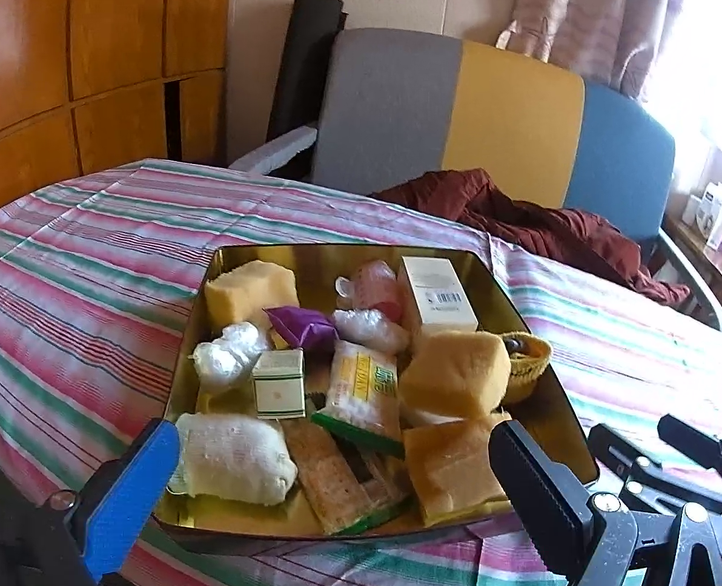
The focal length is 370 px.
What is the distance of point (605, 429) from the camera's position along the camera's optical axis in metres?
0.16

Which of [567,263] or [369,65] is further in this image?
[369,65]

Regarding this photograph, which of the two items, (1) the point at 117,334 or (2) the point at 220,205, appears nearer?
(1) the point at 117,334

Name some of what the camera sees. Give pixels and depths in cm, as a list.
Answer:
- gold tin (336, 249): 37.8 cm
- purple wrapper (306, 327): 29.1 cm
- white cloth roll (233, 457): 18.6 cm
- small green-and-white box (278, 384): 21.4 cm
- white barcode box (436, 295): 32.3 cm

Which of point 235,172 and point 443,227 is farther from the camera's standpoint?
point 235,172

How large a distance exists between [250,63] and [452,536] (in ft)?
5.04

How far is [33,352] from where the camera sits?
0.847ft

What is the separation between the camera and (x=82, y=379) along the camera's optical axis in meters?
0.25

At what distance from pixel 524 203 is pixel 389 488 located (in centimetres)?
64.3

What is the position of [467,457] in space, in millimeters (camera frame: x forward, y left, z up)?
(194, -63, -93)

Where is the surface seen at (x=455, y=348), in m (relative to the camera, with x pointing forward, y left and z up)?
(0.232, -0.061, -0.035)

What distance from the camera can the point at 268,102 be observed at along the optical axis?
4.217 feet

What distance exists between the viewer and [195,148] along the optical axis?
1173mm

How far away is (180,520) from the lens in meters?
0.18

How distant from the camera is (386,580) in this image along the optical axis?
0.17 m

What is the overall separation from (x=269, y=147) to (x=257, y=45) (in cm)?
68.9

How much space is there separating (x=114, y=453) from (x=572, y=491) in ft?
0.90

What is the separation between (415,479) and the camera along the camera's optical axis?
19.2 cm
